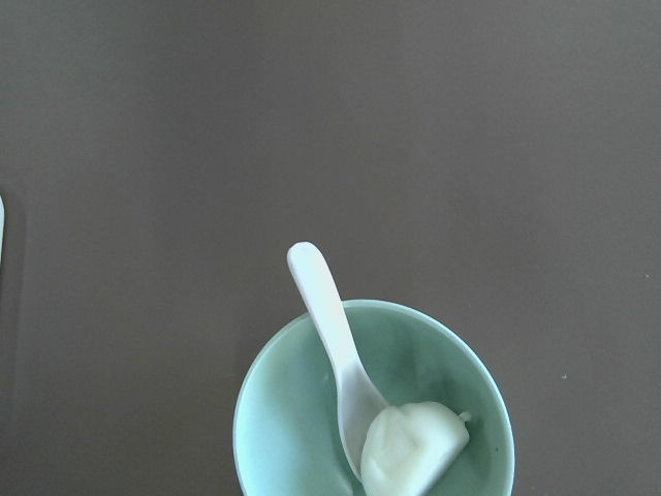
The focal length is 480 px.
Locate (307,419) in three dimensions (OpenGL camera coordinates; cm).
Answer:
(-1.4, -9.6, -26.5)

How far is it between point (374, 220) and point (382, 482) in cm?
14.2

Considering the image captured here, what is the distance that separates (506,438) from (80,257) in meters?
0.295

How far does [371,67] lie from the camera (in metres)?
0.300

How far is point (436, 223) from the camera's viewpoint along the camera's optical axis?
0.281 metres

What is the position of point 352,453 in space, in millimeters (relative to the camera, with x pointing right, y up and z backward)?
(11, -112, -258)

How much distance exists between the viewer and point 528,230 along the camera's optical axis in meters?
0.268

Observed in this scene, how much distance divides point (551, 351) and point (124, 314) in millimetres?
267

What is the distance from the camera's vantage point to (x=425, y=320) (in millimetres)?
222

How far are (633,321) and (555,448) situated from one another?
3.12 inches

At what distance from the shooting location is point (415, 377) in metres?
0.265

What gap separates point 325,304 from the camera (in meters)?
0.222

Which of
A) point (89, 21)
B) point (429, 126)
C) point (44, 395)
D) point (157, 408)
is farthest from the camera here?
point (89, 21)

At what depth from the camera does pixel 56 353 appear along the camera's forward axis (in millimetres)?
333

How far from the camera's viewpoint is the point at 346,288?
11.38 inches

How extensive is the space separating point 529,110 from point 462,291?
4.40 inches

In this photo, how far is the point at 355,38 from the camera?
30.5cm

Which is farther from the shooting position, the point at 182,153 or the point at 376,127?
the point at 182,153

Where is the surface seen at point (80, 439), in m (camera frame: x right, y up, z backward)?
(-0.170, -0.130, -0.321)

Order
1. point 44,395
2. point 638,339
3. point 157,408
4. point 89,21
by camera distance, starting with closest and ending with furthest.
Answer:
point 638,339
point 157,408
point 44,395
point 89,21

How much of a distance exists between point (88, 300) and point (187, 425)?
4.41 inches

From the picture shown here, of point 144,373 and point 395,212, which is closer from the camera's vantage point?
point 395,212

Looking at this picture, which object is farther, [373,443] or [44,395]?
[44,395]
